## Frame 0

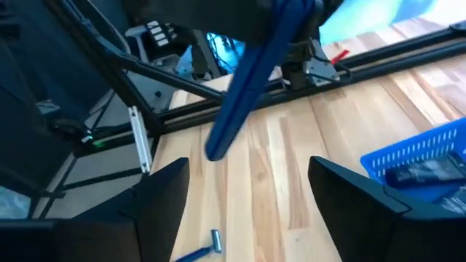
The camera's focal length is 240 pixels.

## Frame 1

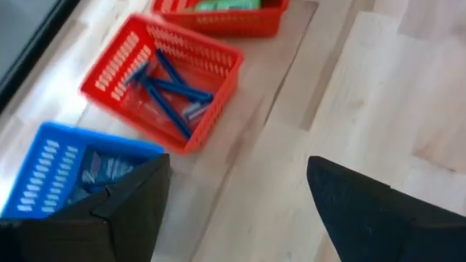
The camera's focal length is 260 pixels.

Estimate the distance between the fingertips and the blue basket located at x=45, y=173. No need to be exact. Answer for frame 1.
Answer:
27cm
